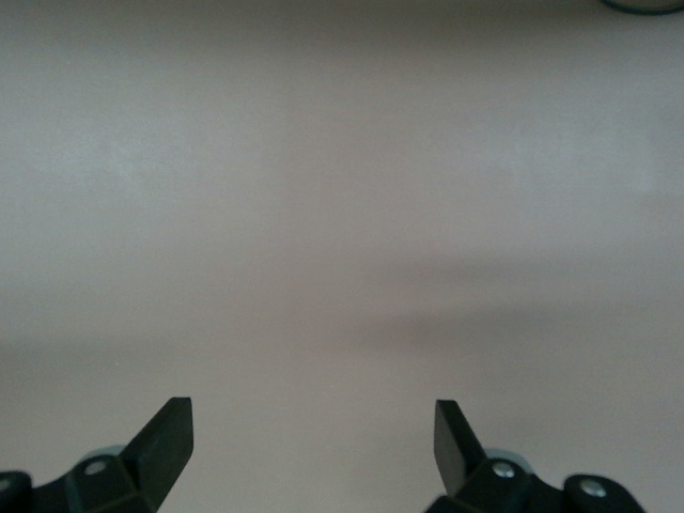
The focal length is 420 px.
the depth at the spot at pixel (x=215, y=170)?
about 50.1 cm
Between the spot at pixel (x=168, y=426) and the spot at pixel (x=18, y=370), which is further from where the shot was taken?
the spot at pixel (x=18, y=370)
What's the distance to the spot at pixel (x=162, y=337) from the camera position?
about 52.3 cm
Taking depth into account, what's the distance between the spot at pixel (x=215, y=170) and the spot at pixel (x=162, y=337)?
about 22.1 cm
Which one is deeper in the image, the spot at pixel (x=30, y=128) or the spot at pixel (x=387, y=468)?
the spot at pixel (x=387, y=468)
Estimate depth: the spot at pixel (x=255, y=292).
about 52.4 cm
What's the as-the-crow-flies distance from the spot at pixel (x=18, y=370) to the spot at pixel (x=30, y=128)?
about 29.7 cm
